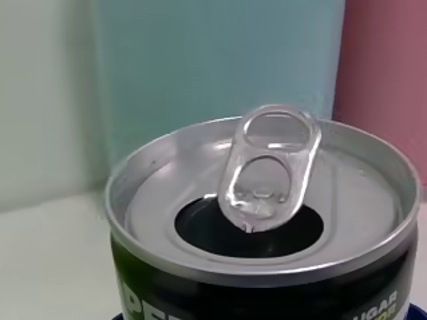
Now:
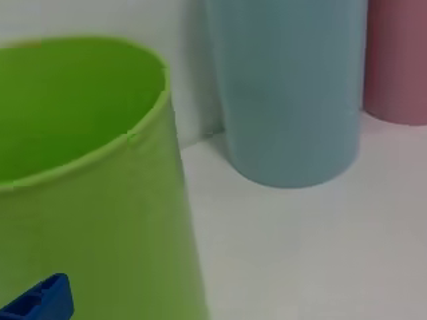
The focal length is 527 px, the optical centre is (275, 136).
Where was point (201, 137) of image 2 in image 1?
[84, 189]
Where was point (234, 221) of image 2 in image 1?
out of view
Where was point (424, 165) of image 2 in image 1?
[420, 262]
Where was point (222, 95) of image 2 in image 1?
[105, 116]
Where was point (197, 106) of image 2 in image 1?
[83, 142]
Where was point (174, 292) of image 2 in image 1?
out of view
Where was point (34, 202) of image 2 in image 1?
out of view
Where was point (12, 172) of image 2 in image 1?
out of view
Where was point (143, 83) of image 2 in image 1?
out of view
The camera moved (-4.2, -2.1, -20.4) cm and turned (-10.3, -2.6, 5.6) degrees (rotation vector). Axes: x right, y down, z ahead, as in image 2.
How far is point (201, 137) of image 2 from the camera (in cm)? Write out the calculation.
In image 1: (84, 189)
Lens distortion: small
Without the rotation = (84, 189) rotated by (10.3, 2.6, -5.6) degrees = (113, 111)
Shift in x = 113 - 201 = -88 px
Pixels from centre = 113 - 275 = -162 px
Depth = (focal length * move right - pixels from centre * move ahead) / shift = (527 * (-4.2) - (-162) * (-20.4)) / (-88) = (-2213.4 - 3304.8) / (-88) = -5518.2 / (-88) = 62.7 cm
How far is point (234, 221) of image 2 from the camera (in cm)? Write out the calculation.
In image 1: out of view, so can't triangulate
Estimated depth ~ 51.3 cm
